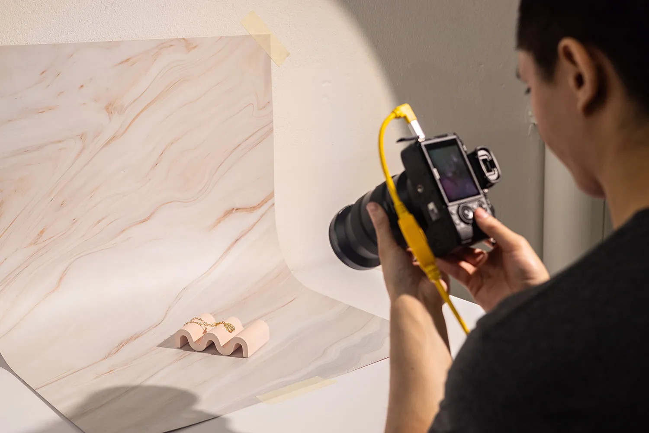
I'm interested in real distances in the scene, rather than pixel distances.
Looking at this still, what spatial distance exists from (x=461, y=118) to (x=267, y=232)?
0.81 metres

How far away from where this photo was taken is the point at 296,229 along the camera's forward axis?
2023mm

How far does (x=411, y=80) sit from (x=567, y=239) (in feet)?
2.66

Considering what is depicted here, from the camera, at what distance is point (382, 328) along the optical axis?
1.50 meters

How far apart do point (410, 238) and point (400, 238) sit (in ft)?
0.30

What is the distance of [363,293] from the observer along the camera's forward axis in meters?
1.79

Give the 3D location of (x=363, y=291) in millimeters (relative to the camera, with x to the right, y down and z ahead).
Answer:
(116, 226, 1809)

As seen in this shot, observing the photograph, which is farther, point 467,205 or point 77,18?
point 77,18

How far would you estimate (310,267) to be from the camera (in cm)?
205

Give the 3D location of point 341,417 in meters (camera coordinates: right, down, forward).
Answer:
(0.03, 0.36, 1.09)

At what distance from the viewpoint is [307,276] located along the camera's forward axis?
197cm

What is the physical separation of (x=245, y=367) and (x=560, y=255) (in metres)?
1.39

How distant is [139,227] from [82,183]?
7.9 inches

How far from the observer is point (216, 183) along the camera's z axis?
1.86 m

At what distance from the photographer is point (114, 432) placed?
1090mm

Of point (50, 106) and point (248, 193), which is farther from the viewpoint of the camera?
point (248, 193)

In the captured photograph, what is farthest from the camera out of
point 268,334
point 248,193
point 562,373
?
point 248,193

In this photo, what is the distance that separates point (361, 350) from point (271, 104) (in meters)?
0.86

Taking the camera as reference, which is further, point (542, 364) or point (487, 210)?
point (487, 210)

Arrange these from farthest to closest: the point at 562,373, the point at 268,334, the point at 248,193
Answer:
the point at 248,193 > the point at 268,334 > the point at 562,373

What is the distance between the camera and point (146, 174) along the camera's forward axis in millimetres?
1754

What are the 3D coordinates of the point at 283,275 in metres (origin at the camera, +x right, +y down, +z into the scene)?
(-0.13, 0.19, 1.89)

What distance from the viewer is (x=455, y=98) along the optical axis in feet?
6.95
